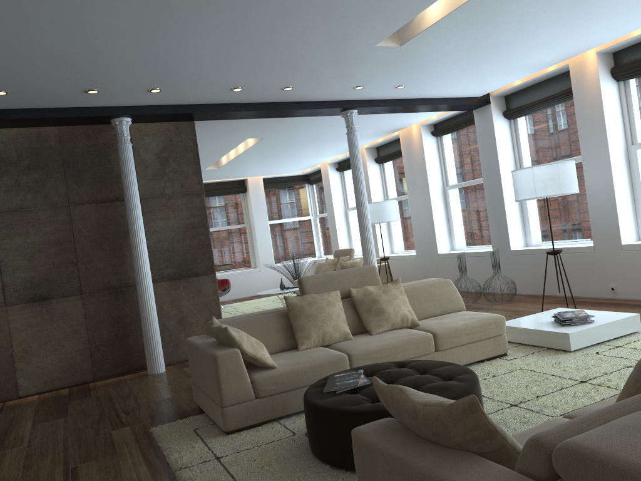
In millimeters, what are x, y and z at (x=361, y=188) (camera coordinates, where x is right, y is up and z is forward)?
(551, 694, 7464)

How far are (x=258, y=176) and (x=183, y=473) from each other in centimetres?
1128

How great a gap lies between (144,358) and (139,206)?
1773mm

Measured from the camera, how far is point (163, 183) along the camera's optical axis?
667 centimetres

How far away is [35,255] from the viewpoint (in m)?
6.06

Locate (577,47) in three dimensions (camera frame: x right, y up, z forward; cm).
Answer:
(293, 219, 633)

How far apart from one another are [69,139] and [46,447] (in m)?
3.51

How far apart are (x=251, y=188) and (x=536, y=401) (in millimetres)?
11351

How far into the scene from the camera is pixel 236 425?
12.4ft

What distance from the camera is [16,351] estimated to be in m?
5.94

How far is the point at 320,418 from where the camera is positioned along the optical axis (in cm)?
303

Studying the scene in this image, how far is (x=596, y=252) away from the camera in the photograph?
7.01 meters

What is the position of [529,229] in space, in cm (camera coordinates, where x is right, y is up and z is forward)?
(316, 17, 839)

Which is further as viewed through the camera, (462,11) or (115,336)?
(115,336)

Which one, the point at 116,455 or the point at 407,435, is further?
the point at 116,455

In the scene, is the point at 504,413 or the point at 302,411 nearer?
the point at 504,413

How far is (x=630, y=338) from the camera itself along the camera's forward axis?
15.9ft

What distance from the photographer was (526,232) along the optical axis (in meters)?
8.46

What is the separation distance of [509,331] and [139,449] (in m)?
3.42

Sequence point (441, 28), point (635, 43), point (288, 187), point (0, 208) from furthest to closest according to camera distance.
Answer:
point (288, 187) > point (635, 43) > point (0, 208) > point (441, 28)

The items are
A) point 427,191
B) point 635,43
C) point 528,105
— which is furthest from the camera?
point 427,191

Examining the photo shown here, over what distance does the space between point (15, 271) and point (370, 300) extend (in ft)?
12.8

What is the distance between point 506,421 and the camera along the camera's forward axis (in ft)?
10.9
